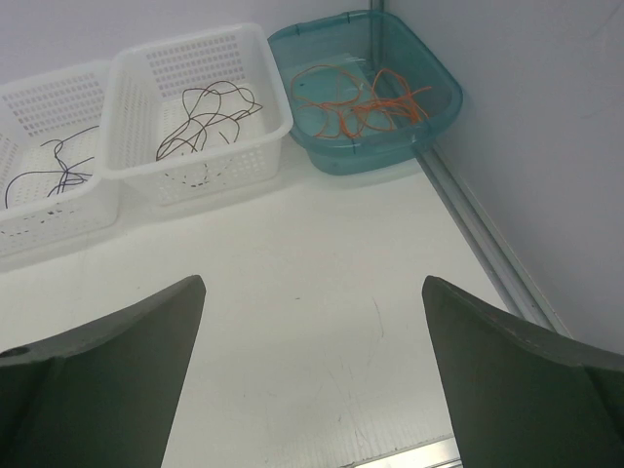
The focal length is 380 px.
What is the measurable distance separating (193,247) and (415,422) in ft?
1.16

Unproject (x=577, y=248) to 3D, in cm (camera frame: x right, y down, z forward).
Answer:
(27.7, 0.9, 39.5)

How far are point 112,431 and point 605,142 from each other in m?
0.41

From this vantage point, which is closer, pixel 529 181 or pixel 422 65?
pixel 529 181

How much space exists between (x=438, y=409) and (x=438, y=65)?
0.47 m

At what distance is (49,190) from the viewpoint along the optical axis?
63.1cm

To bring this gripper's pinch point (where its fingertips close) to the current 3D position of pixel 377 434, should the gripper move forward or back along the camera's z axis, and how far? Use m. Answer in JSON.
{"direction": "forward", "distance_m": 0.216}

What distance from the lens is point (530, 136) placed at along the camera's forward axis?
42.0cm

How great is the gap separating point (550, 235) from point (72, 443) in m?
0.48

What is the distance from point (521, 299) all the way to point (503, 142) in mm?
193

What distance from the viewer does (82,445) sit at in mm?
72

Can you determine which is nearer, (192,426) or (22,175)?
(192,426)

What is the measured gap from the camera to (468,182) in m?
0.57

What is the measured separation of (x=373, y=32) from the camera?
29.04 inches

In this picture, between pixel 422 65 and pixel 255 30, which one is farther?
pixel 255 30

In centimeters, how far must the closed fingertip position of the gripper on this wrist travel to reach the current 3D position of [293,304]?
31.5

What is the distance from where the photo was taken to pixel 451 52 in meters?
0.53

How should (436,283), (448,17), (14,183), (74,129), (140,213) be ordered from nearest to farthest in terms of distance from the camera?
(436,283) → (448,17) → (140,213) → (14,183) → (74,129)

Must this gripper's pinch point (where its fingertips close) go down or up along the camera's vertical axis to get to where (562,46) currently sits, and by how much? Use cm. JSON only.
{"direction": "up", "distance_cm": 19.5}

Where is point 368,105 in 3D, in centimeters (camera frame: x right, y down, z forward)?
(9.6, -23.2, 66.1)

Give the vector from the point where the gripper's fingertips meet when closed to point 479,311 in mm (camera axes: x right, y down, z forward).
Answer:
(45, 2, -50)

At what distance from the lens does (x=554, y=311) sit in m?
0.45

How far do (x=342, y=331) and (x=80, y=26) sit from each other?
25.93 inches

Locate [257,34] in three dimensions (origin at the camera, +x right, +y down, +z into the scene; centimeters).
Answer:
(-9.6, -35.7, 65.9)

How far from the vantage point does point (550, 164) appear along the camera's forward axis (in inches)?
15.80

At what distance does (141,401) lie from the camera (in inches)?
3.65

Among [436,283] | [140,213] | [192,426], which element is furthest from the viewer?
[140,213]
